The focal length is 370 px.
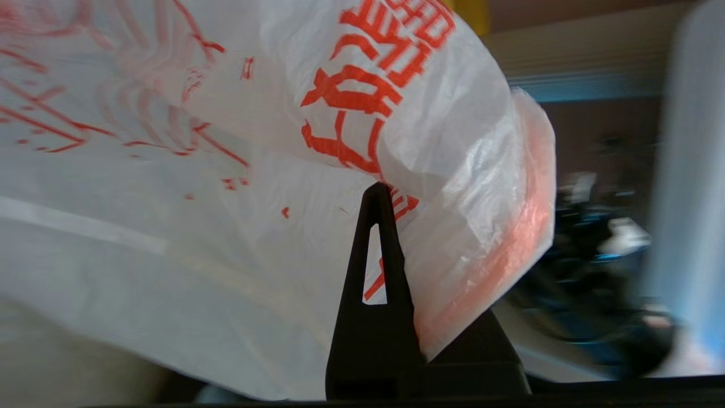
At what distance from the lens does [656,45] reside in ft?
1.823

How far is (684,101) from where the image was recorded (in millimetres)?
467

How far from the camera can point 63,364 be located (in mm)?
628

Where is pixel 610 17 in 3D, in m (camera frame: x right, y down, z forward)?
(0.403, -0.310, 0.595)

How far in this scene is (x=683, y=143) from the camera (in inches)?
19.36

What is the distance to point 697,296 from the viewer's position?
0.617 m

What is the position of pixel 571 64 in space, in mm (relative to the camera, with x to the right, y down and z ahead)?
(363, -250, 639)

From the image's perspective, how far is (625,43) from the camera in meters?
0.581

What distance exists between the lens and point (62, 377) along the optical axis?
2.071 ft

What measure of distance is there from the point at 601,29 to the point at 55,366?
1067 millimetres

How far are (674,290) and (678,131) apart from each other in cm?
30.1

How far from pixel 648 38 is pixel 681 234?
0.306 m

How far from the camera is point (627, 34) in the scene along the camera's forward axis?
1.906 ft

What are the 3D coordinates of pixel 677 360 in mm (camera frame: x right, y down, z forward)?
(406, 196, 472)

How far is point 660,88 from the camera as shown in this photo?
0.578m
